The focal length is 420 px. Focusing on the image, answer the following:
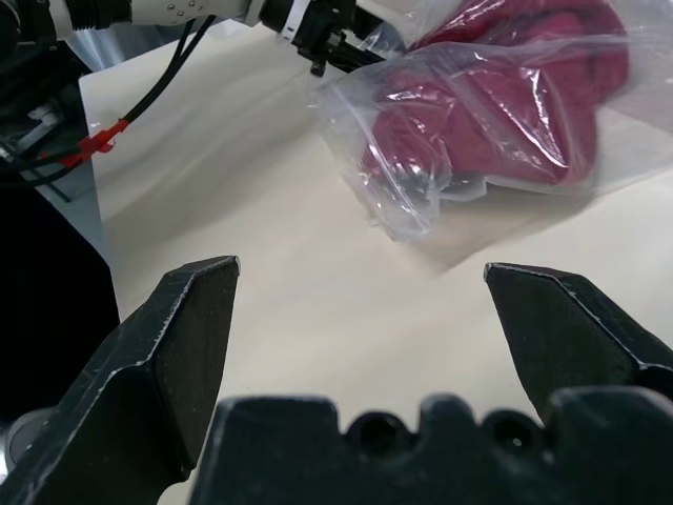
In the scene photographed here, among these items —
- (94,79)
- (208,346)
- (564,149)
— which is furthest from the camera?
(94,79)

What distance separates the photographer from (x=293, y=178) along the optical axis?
31.9 centimetres

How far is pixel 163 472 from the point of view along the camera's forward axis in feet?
0.212

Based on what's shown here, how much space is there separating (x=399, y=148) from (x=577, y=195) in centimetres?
10.7

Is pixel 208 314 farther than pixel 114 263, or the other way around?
pixel 114 263

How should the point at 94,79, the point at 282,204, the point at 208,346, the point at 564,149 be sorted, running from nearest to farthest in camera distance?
the point at 208,346, the point at 564,149, the point at 282,204, the point at 94,79

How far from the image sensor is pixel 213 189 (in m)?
0.334

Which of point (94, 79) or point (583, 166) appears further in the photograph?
point (94, 79)

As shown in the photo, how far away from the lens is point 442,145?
0.216 m

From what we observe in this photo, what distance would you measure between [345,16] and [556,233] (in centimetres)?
22.2

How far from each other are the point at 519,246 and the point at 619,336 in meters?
0.171

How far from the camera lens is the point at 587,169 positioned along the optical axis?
0.225 metres

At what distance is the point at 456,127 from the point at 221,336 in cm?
17.8

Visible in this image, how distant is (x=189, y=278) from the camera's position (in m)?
0.074

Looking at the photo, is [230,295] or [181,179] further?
[181,179]

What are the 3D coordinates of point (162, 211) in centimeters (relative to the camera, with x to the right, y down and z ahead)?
(-13.4, -3.2, 33.1)

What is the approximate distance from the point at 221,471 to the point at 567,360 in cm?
6.0

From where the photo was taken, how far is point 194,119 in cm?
41.2

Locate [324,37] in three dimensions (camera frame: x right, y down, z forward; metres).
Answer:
(-0.005, -0.165, 0.319)

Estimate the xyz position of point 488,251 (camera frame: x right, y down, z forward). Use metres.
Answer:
(0.085, 0.000, 0.224)

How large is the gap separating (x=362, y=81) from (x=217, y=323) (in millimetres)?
221

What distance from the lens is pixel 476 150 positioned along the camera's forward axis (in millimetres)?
216

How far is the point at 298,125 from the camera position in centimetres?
36.4
